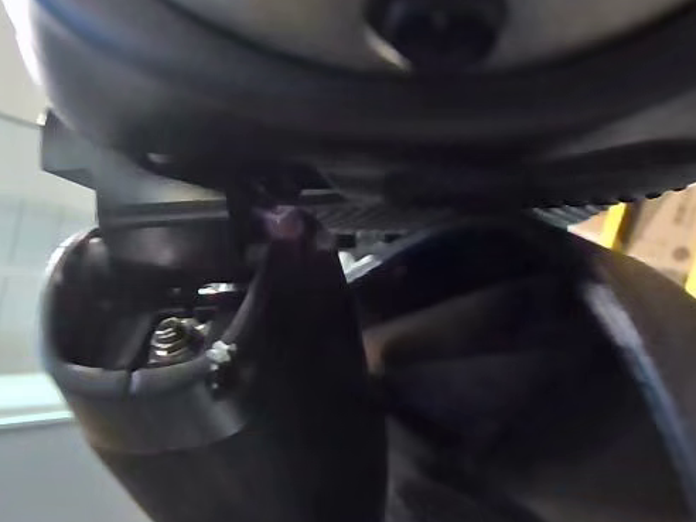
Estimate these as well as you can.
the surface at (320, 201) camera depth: 6.9 cm
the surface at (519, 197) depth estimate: 6.8 cm
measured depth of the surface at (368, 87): 5.3 cm
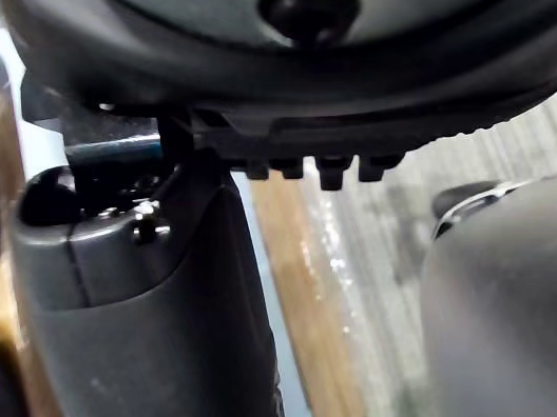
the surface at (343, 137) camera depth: 7.3 cm
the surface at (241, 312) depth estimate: 7.2 cm
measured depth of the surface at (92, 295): 5.1 cm
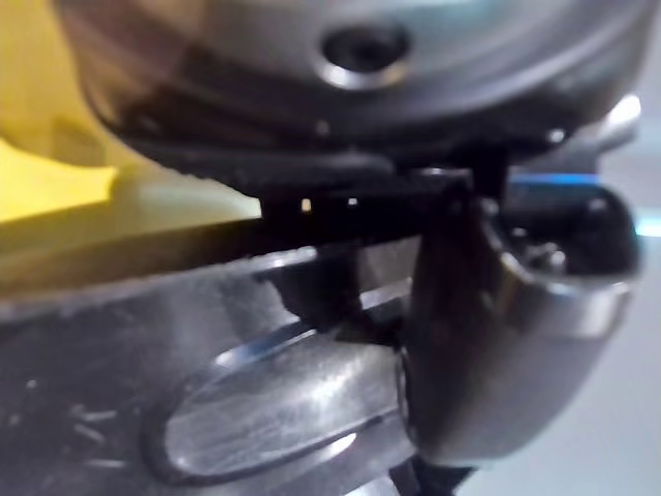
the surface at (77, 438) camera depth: 7.5 cm
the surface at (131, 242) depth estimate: 7.9 cm
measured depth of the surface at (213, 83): 4.5 cm
